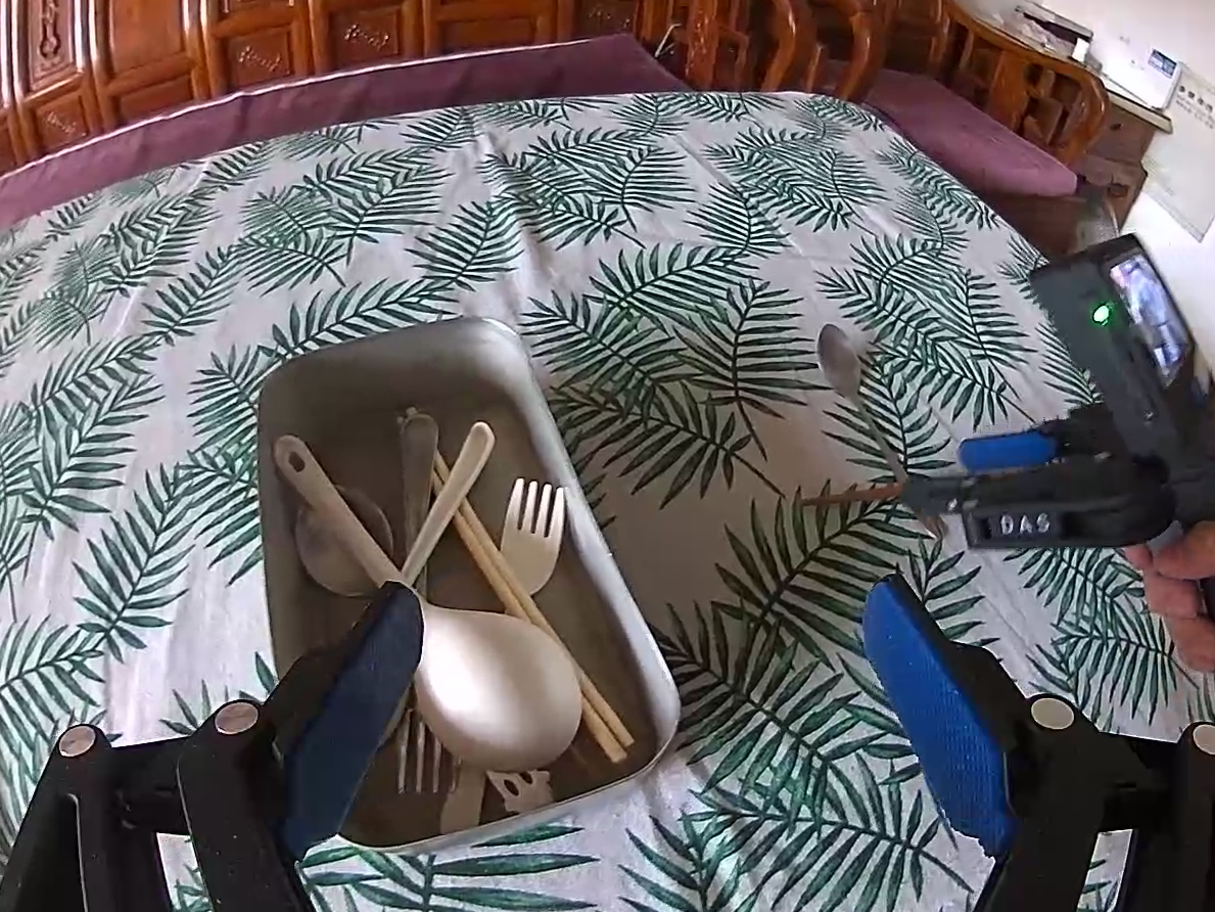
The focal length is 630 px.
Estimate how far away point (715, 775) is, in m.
0.211
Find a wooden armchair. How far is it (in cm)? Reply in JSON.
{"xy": [952, 60], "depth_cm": 130.1}
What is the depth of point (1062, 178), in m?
0.997
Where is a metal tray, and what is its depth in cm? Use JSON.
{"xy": [599, 629], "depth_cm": 24.5}
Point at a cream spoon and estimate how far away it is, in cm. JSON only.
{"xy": [482, 678], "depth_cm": 18.7}
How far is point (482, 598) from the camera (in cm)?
24.4
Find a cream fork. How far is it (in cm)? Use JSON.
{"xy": [534, 526], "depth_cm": 25.8}
